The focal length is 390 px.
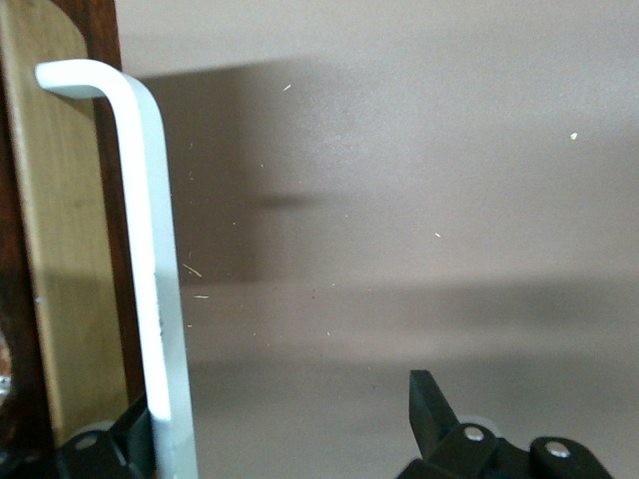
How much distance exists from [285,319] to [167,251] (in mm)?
177

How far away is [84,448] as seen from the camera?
107 mm

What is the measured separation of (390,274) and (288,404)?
0.417 ft

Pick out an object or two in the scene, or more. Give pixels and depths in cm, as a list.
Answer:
- white handle (155,280): 11.3 cm

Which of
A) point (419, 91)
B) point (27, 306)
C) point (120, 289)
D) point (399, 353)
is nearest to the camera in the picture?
point (27, 306)

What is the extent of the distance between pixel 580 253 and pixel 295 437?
240 millimetres

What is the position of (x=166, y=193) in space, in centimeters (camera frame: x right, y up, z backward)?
(-4.9, 1.6, -12.0)

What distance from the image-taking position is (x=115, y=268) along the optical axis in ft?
0.47

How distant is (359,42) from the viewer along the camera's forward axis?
0.26 meters

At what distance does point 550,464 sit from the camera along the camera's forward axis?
90 mm

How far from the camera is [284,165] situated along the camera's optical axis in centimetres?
27.3

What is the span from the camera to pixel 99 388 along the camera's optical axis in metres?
0.13

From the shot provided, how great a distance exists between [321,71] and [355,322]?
176 millimetres

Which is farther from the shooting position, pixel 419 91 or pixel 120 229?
pixel 419 91

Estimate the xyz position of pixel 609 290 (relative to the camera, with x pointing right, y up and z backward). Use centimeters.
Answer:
(18.5, -3.0, -24.8)

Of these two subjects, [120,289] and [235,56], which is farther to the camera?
[235,56]

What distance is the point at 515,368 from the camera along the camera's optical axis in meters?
0.26

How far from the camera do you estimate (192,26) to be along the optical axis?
27.2cm
